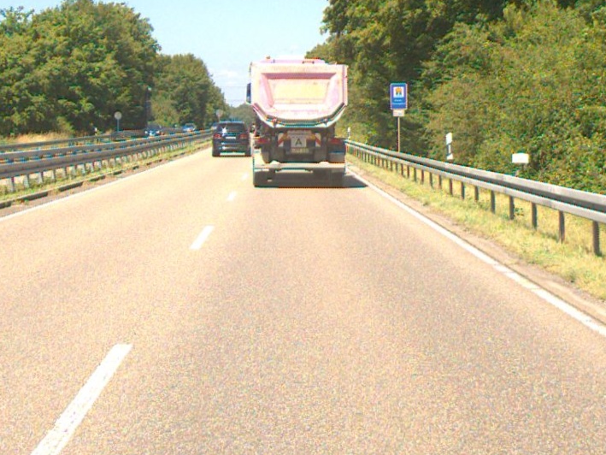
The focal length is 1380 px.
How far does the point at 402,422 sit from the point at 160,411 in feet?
4.39

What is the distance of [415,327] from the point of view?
423 inches

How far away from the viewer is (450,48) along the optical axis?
48.9 metres

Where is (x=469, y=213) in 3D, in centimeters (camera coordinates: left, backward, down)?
(-280, -2327, -23)

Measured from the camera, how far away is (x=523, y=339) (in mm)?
10004

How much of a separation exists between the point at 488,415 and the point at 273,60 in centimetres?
3535

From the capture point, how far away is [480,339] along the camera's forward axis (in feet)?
33.2

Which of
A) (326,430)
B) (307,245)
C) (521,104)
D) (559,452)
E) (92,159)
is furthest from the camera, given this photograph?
(92,159)

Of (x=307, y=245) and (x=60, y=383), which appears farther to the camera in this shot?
(x=307, y=245)

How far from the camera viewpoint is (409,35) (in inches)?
2344

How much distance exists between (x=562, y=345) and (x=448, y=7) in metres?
42.2

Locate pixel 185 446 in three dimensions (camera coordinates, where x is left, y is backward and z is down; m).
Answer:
(0.57, -6.80, 1.01)

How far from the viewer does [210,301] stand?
1234 centimetres

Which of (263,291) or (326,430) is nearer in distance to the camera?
(326,430)

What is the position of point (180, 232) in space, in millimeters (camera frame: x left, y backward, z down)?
(1792, -20275, 63)

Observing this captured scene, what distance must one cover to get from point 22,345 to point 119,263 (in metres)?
5.88

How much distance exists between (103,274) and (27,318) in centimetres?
331

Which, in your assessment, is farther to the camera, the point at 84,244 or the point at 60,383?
the point at 84,244

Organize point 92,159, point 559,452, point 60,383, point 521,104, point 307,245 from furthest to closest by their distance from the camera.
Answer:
point 92,159
point 521,104
point 307,245
point 60,383
point 559,452

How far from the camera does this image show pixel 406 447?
6.65 m

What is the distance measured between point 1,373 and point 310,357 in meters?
2.00

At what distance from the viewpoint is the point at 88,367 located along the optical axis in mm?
8847

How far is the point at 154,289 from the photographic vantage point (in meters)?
13.1
